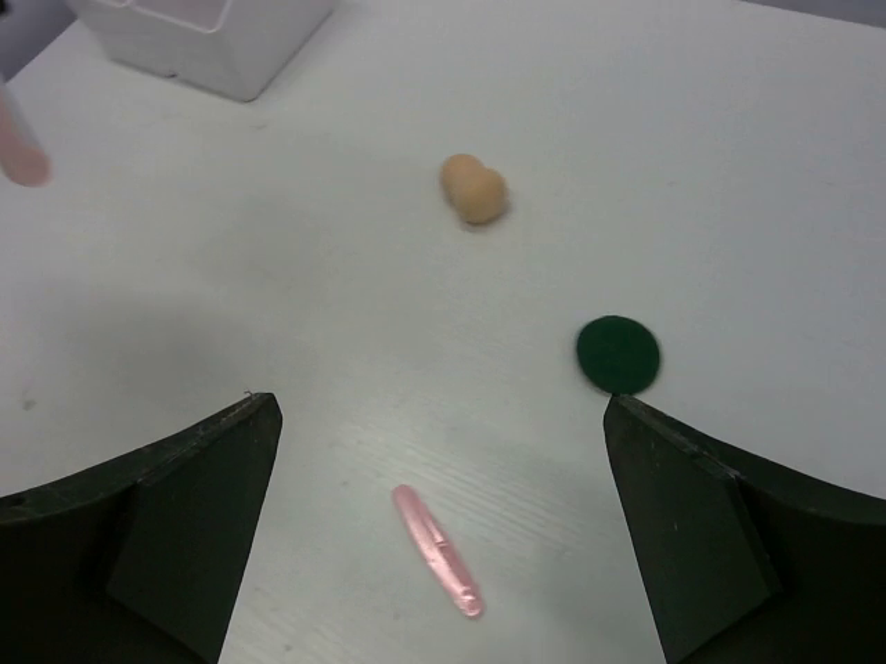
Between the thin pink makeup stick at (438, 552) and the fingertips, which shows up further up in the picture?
The fingertips.

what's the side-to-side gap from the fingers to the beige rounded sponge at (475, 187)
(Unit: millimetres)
23 mm right.

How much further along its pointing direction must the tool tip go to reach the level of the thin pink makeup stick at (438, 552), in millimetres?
Around 20 mm.

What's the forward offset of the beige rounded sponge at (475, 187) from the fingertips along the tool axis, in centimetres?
Around 22.8 cm.

